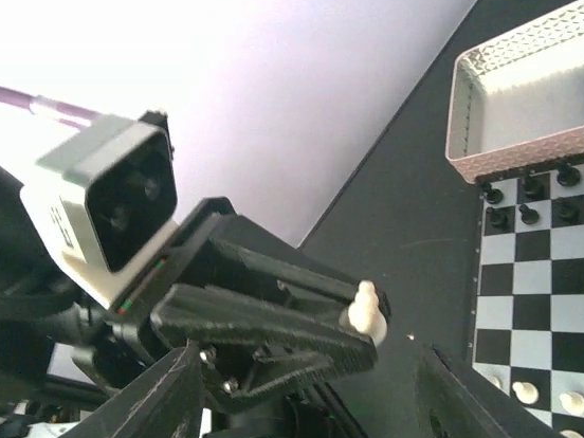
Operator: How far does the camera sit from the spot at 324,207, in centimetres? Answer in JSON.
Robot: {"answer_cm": 73.3}
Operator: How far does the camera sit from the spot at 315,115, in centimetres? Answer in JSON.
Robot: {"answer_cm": 66.2}
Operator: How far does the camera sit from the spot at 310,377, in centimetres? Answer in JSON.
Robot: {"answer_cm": 15.9}
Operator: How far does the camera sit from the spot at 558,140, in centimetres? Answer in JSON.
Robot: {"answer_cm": 38.5}
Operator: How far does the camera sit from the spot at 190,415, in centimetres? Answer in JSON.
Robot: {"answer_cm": 8.4}
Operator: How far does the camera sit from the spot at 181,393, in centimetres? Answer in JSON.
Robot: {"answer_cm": 7.7}
